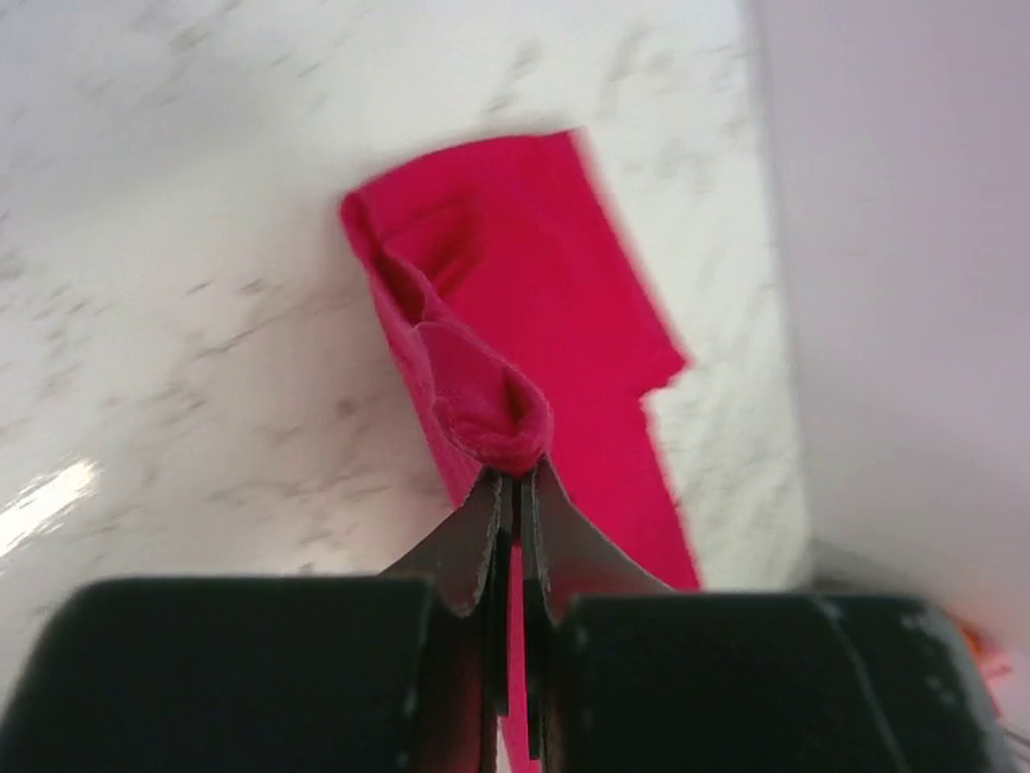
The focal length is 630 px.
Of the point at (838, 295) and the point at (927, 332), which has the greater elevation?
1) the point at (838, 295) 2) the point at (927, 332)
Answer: 2)
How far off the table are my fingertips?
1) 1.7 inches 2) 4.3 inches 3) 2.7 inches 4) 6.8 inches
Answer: 4)
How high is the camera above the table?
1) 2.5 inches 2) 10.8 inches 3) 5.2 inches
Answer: 2)
